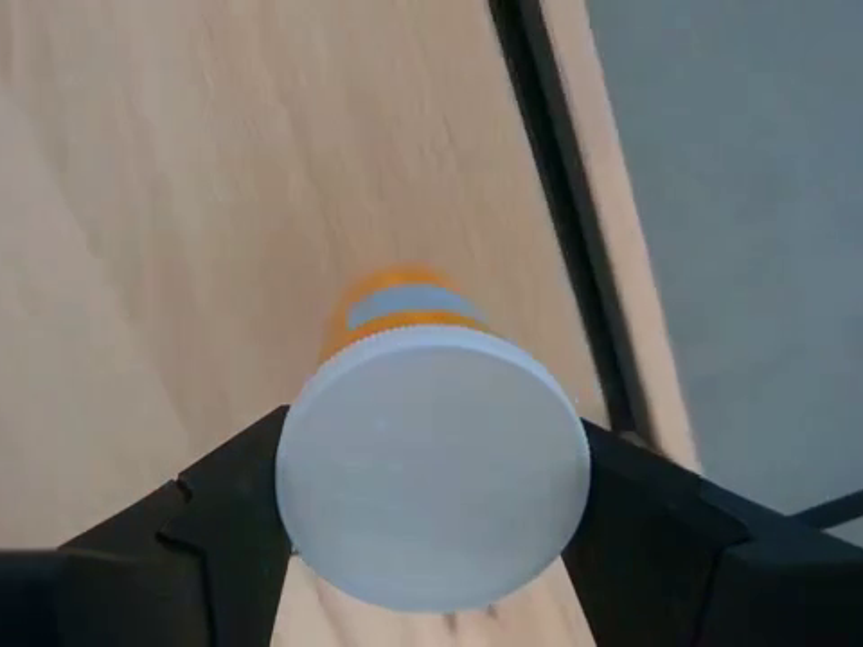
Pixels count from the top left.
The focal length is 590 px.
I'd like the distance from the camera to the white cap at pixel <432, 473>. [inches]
3.2 inches
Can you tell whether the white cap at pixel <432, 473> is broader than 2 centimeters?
Yes
